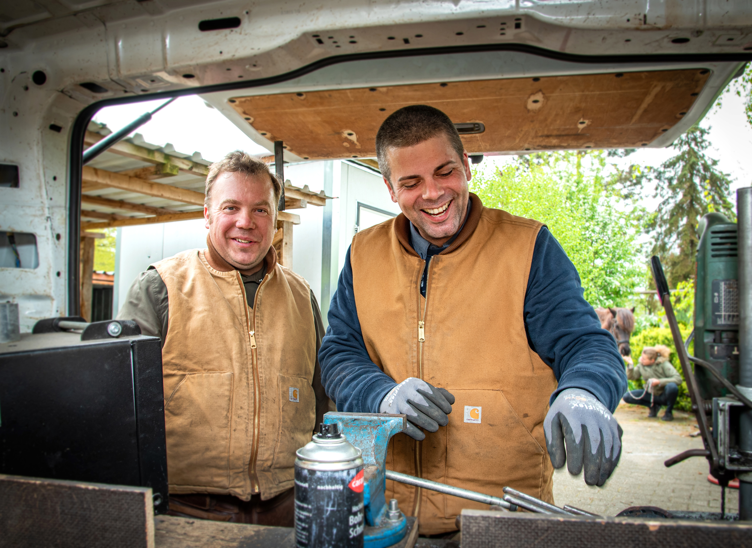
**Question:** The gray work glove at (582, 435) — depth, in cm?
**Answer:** 139.3 cm

